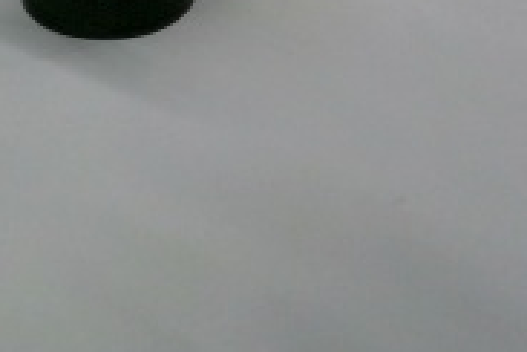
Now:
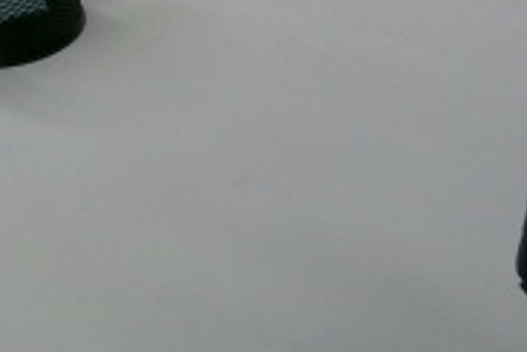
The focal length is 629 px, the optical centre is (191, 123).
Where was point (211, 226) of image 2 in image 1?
[374, 251]
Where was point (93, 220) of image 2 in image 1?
[239, 233]
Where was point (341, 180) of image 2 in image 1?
[512, 205]
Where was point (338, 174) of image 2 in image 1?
[508, 198]
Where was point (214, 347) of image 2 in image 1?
out of view
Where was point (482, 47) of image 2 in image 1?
out of view
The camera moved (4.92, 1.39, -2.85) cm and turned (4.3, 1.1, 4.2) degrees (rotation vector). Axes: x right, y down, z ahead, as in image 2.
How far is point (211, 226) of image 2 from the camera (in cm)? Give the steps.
Same point in image 1: (374, 251)
Lens distortion: small
Without the rotation = (374, 251) rotated by (-4.3, -1.1, -4.2) degrees = (375, 287)
Disparity in x = 375 - 211 = 164 px
Pixels from centre = 375 - 191 = 184 px
Depth = (focal length * move right - pixels from centre * move ahead) / disparity = (629 * 4.92 - 184 * (-2.85)) / 164 = (3094.68 - (-524.4)) / 164 = 3619.08 / 164 = 22.1 cm
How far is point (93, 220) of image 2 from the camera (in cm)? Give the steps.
Same point in image 1: (239, 233)
Lens distortion: small
Without the rotation = (239, 233) rotated by (-4.3, -1.1, -4.2) degrees = (237, 279)
Disparity in x = 237 - 93 = 144 px
Pixels from centre = 237 - 191 = 46 px
Depth = (focal length * move right - pixels from centre * move ahead) / disparity = (629 * 4.92 - 46 * (-2.85)) / 144 = (3094.68 - (-131.1)) / 144 = 3225.78 / 144 = 22.4 cm
